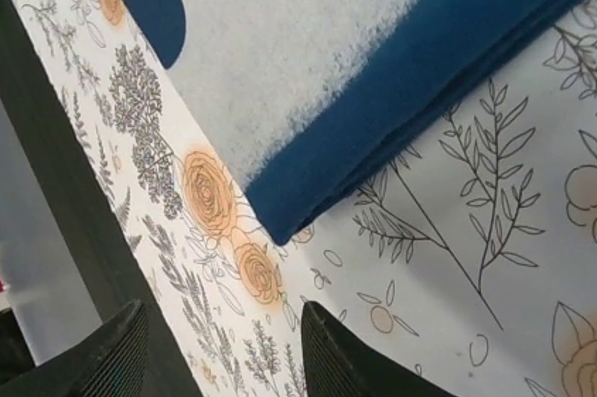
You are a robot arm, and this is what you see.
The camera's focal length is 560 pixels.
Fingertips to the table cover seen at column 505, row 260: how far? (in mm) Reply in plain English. 72 mm away.
